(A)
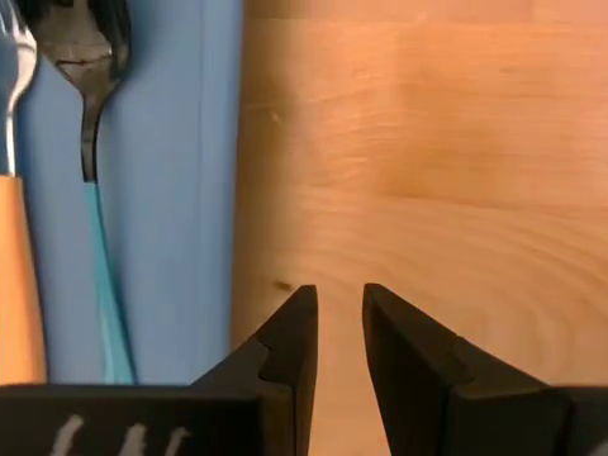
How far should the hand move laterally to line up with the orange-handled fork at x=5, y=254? Left by 12.1 cm
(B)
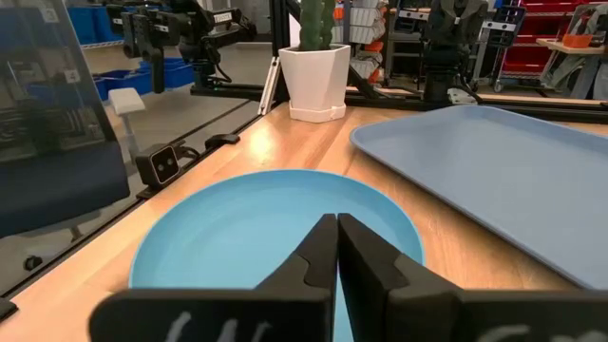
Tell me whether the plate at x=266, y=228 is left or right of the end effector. Left
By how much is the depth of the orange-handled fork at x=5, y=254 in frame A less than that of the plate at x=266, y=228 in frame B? 18.4 cm
